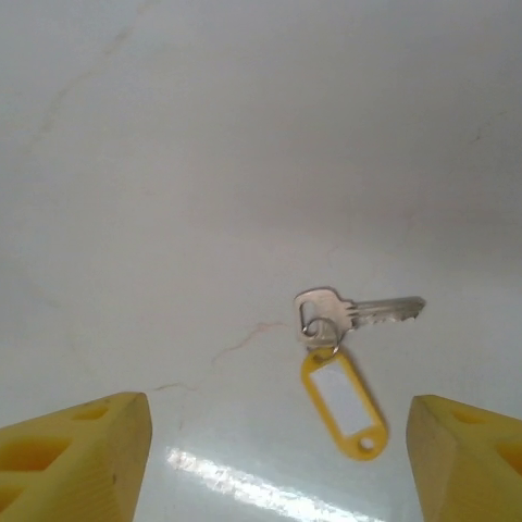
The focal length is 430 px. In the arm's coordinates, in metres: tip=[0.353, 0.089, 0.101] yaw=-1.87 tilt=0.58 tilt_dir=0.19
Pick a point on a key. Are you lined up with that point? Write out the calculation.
Key: pixel (360, 312)
Spot straight below the gripper: (341, 350)
Offset right in the picture: about 0.008 m
Offset up in the picture: about 0.015 m
Picture right, in the arm's axes = (cos(yaw), sin(yaw)) = (cos(-1.87), sin(-1.87)) = (-0.295, -0.956)
Picture up, in the arm's axes = (-sin(yaw), cos(yaw)) = (0.956, -0.295)
Move = offset right * picture right + offset up * picture up = 0.008 * (-0.295, -0.956) + 0.015 * (0.956, -0.295) = (0.012, -0.012) m
Goal = tip + move = (0.353, 0.089) + (0.012, -0.012) = (0.365, 0.077) m
Distance to move = sqrt(0.012^2 + (-0.012)^2) = 0.017 m
Lined up (within 0.02 m)? 0.017 < 0.02, so yes
